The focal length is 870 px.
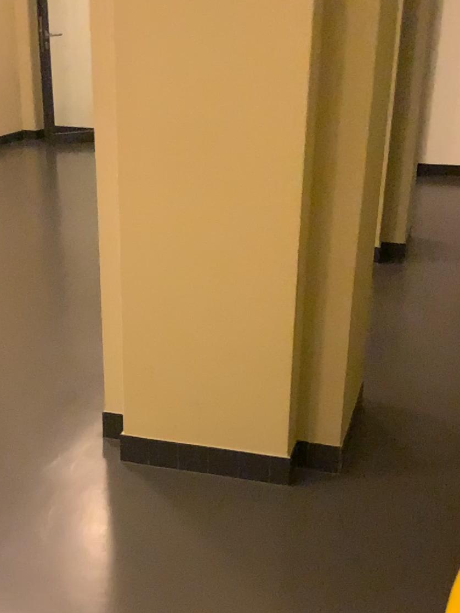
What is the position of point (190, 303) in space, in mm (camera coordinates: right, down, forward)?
(-117, -8, 2573)

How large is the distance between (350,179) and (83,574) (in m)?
1.29

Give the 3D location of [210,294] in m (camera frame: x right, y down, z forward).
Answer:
(-0.06, -0.03, 2.55)

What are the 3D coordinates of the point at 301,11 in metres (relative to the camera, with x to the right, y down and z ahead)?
(0.18, -0.73, 2.24)

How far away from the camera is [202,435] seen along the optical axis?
271cm

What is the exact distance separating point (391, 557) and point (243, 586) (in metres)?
0.42

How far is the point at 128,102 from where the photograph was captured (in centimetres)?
249

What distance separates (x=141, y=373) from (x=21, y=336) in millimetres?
1283

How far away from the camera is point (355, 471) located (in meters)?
2.76

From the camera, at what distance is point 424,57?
192 inches

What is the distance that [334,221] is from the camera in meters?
2.49

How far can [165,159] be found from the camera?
97.1 inches

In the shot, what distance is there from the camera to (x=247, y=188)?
2429 mm

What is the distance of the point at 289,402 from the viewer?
2.61 m

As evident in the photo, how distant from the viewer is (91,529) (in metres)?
2.41
